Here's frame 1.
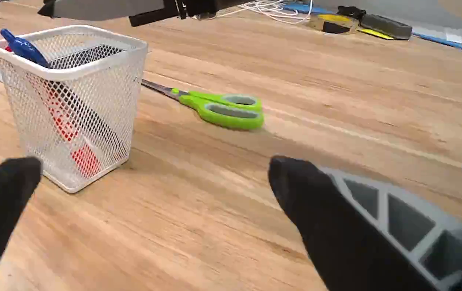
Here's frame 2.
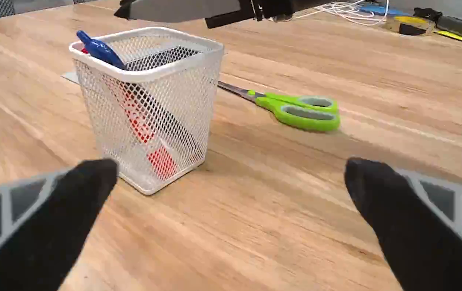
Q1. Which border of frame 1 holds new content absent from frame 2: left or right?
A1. Right

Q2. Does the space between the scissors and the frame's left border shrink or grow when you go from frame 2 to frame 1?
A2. Shrink

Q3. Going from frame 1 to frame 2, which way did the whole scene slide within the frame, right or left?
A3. Right

